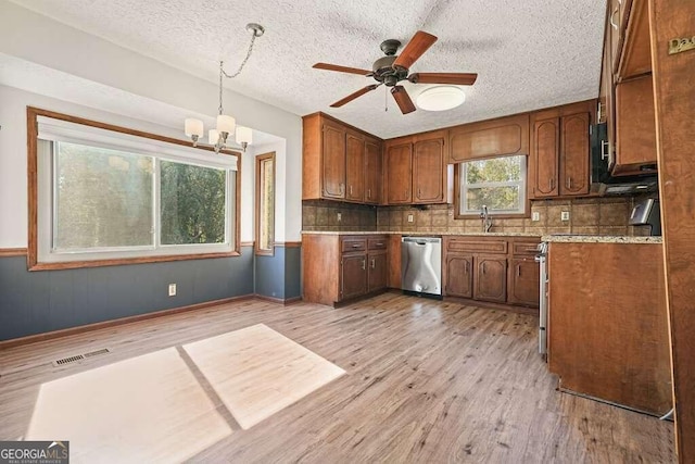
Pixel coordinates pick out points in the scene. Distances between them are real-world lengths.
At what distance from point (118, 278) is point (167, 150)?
1.44 metres

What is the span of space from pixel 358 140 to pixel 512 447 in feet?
13.4

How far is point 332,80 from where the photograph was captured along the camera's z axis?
3.13 meters

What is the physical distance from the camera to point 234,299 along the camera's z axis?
162 inches

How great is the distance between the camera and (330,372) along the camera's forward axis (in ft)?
6.91

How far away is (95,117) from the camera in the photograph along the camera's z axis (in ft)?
9.77

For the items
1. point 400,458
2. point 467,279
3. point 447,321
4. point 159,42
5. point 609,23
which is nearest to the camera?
point 400,458

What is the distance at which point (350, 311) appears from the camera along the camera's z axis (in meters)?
3.71

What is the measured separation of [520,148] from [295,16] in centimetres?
317

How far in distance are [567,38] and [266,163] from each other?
339 centimetres

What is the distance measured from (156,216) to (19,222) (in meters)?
1.08

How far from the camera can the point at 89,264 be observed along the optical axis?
2936 mm

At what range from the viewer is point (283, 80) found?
124 inches

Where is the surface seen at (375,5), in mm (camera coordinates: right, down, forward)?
(182, -1485, 2088)

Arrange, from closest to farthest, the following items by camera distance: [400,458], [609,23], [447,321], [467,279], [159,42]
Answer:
[400,458]
[609,23]
[159,42]
[447,321]
[467,279]

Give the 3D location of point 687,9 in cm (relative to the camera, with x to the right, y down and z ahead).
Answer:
(100, -66, 93)

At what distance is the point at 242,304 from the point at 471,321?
2.70 meters

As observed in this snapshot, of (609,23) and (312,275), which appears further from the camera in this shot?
(312,275)

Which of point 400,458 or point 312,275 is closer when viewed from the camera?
point 400,458

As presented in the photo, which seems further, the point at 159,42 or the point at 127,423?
the point at 159,42

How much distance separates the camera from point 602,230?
12.2ft

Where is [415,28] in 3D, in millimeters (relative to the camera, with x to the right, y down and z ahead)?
(494, -1479, 2312)

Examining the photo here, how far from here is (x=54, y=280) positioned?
2746 millimetres
